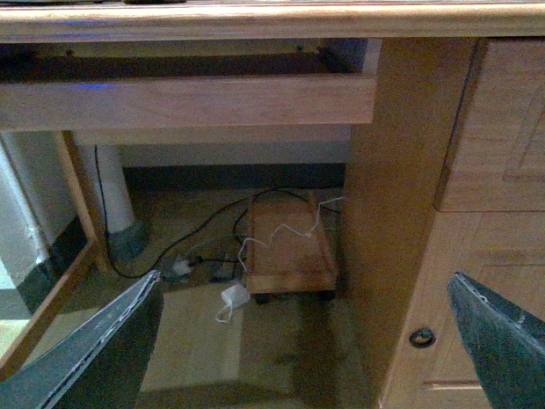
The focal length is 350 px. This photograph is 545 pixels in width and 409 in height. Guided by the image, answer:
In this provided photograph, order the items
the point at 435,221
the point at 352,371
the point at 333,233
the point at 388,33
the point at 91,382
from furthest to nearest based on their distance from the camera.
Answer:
the point at 333,233 → the point at 352,371 → the point at 435,221 → the point at 388,33 → the point at 91,382

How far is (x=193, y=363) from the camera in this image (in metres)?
0.827

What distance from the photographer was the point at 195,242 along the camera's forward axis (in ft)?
3.888

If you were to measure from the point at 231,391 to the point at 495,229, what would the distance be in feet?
2.077

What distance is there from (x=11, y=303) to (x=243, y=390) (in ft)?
2.165

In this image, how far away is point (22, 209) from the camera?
2.959 ft

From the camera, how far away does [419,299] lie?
1.688ft

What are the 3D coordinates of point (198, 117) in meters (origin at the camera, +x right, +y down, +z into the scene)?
(-0.076, -0.089, 0.361)

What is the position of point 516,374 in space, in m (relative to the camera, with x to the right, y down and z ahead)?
(0.054, 0.038, 0.077)

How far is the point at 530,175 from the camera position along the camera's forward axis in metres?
0.406

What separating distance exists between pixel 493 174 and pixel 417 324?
0.262m

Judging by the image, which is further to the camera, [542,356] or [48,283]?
[48,283]

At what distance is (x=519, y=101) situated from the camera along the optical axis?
1.182 feet

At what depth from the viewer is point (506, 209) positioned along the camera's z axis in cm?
43.2

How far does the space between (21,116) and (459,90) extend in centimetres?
46.5

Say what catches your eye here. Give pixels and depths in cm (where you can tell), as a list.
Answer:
- drawer cabinet (485,167): 40.1 cm
- wooden board (290,242)

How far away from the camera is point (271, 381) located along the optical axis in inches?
31.05

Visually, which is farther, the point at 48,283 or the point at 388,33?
the point at 48,283
